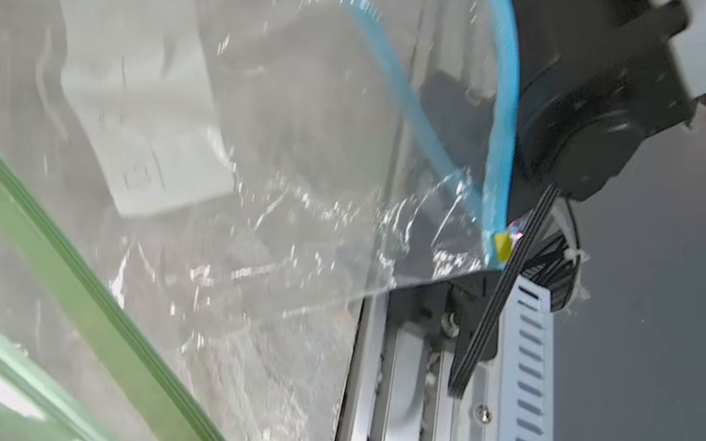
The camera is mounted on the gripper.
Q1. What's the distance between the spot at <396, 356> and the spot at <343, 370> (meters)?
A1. The spot at <396, 356> and the spot at <343, 370> are 0.034 meters apart.

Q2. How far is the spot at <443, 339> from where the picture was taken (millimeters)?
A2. In camera coordinates, the spot at <443, 339> has a depth of 314 millimeters.

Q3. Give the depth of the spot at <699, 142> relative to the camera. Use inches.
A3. The spot at <699, 142> has a depth from the camera of 23.7 inches.

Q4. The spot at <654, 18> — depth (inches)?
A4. Along the camera's viewing axis, the spot at <654, 18> is 9.4 inches out.

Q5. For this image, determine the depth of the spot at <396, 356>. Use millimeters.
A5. The camera sees the spot at <396, 356> at a depth of 299 millimeters.

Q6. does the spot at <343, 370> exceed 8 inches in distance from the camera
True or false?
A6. true

